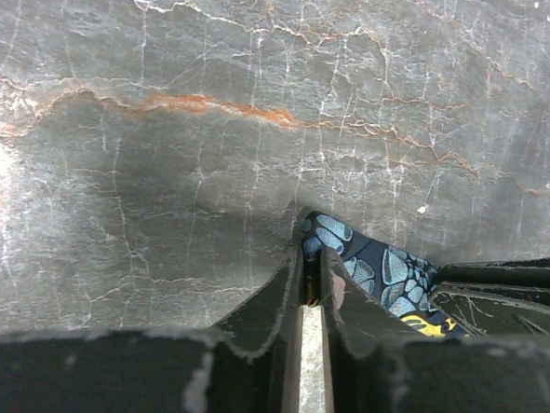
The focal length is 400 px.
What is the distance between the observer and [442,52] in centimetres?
18.1

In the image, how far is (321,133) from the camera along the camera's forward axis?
0.16 m

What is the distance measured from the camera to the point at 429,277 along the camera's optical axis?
0.19 meters

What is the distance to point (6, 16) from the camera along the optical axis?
0.12 metres

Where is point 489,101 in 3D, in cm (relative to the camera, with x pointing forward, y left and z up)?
(20.0, -11.3, 5.5)

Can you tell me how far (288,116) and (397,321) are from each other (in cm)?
9.6

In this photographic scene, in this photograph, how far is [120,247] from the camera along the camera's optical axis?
0.450 ft

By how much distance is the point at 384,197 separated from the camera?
0.18 metres

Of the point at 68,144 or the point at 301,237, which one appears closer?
the point at 68,144

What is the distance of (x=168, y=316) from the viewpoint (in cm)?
14.7

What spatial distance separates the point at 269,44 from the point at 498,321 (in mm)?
146

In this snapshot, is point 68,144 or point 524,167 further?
point 524,167

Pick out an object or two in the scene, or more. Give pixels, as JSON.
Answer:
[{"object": "tie", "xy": [381, 271]}]

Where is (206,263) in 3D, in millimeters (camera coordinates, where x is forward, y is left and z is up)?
(150, 25, -21)

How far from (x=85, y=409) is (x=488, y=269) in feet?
0.58

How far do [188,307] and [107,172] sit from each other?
0.179 ft

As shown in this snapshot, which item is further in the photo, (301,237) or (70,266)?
(301,237)

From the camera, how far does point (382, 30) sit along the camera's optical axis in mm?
166
